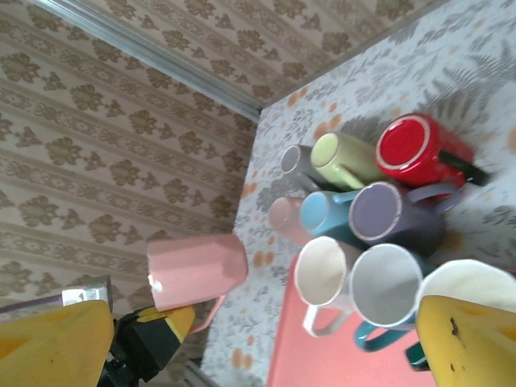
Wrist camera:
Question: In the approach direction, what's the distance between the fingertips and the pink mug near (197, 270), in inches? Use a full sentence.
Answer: Along the tool axis, the pink mug near (197, 270) sits beyond the tool tip by 8.2 in.

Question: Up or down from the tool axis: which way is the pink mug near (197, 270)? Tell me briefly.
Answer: It's down.

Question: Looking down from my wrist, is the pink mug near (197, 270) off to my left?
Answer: yes

